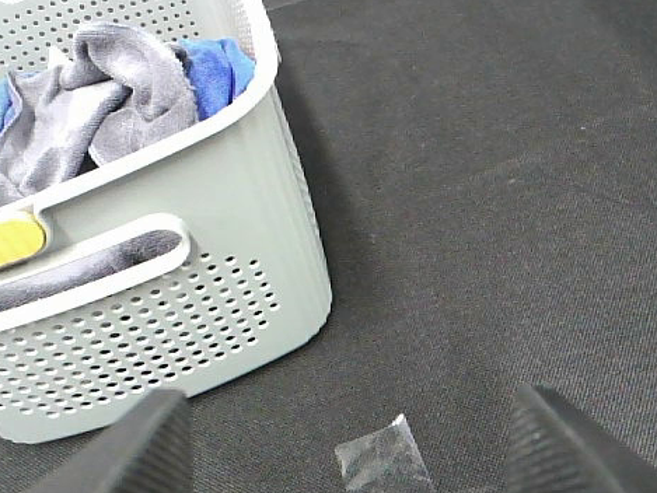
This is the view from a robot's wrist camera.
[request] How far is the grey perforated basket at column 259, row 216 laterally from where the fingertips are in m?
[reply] Left by 0.041m
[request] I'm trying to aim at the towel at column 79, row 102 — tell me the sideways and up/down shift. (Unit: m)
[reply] Left by 0.179m, then up by 0.001m
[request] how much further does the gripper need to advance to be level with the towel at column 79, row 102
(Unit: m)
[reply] Roughly 0.385m
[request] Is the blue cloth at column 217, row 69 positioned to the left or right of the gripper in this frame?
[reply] Left
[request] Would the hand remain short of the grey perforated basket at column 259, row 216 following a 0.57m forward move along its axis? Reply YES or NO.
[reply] NO
